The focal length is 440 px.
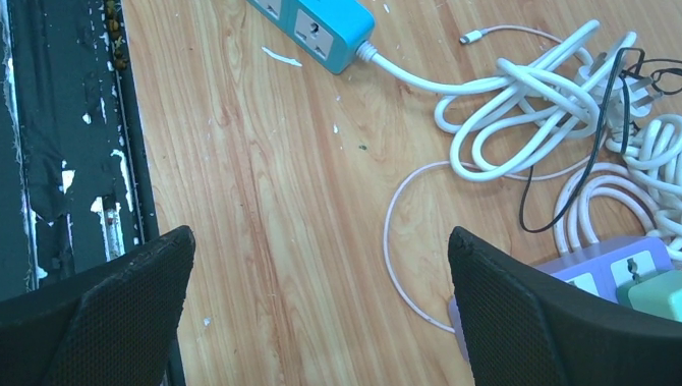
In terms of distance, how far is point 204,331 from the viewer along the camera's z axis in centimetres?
27.9

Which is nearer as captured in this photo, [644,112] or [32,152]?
[32,152]

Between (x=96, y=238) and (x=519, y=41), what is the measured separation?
38.1cm

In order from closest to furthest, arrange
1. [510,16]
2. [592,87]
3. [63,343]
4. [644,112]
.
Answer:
[63,343], [592,87], [644,112], [510,16]

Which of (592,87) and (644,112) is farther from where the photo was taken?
(644,112)

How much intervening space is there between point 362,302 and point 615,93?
259 mm

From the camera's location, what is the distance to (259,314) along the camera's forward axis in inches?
11.39

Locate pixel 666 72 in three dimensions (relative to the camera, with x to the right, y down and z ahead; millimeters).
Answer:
(321, -119, 427)

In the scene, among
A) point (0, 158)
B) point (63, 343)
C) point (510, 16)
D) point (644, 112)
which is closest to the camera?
point (63, 343)

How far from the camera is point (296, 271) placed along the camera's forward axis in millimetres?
302

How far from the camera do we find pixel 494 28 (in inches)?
15.40

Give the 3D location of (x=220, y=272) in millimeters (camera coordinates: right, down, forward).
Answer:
(-80, 52, 291)

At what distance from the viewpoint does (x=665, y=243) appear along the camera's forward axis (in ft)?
1.129

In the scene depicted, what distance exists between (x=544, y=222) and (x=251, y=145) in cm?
23.8

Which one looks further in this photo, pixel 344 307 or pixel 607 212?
pixel 607 212

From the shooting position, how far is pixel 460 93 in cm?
32.7

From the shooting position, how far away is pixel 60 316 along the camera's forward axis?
0.254ft

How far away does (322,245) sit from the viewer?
31.0cm

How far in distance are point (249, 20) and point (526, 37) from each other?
0.822 feet

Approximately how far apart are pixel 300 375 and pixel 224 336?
5.5cm

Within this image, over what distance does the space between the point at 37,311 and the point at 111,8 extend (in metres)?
0.313

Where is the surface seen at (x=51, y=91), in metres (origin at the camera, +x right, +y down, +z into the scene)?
(-0.200, -0.070, 0.296)

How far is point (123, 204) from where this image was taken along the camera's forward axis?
0.289 metres
